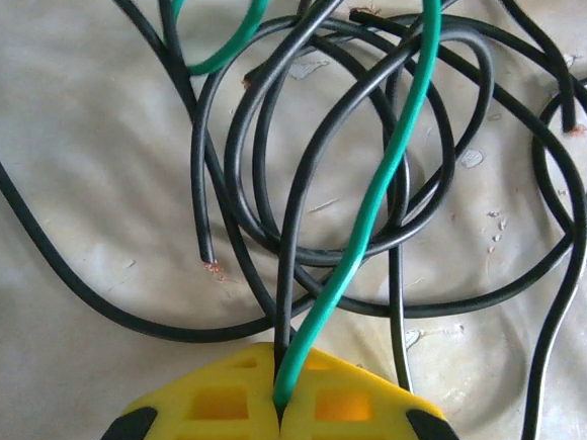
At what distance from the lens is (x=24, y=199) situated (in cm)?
10.0

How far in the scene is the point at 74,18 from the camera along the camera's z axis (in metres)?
0.12

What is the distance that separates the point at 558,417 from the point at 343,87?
0.10 m

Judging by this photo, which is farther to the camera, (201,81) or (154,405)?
(201,81)

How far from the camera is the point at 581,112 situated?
124 mm

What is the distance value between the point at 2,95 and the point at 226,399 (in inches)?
4.03

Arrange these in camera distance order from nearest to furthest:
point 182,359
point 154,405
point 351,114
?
point 154,405 → point 182,359 → point 351,114

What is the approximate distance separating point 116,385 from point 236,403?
1.47 inches

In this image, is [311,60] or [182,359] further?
[311,60]

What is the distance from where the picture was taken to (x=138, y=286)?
9.8 centimetres

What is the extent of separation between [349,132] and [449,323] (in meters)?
0.06

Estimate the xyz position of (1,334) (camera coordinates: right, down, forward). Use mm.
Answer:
(-70, 27, 92)

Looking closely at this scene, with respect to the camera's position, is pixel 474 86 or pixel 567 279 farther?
pixel 474 86

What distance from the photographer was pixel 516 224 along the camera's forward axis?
11.3 centimetres

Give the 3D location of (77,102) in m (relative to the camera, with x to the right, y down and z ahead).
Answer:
(-0.060, -0.033, 0.108)

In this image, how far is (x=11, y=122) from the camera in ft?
0.34

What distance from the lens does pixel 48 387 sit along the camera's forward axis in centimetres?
9.0

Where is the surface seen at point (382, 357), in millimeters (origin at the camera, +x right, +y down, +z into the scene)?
(22, 34, 100)

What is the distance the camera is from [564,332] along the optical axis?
10.6 cm

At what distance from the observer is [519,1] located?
13.3 centimetres

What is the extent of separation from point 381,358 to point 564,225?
0.06 m

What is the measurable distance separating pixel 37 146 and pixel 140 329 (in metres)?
0.06

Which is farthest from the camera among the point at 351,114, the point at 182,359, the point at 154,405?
the point at 351,114
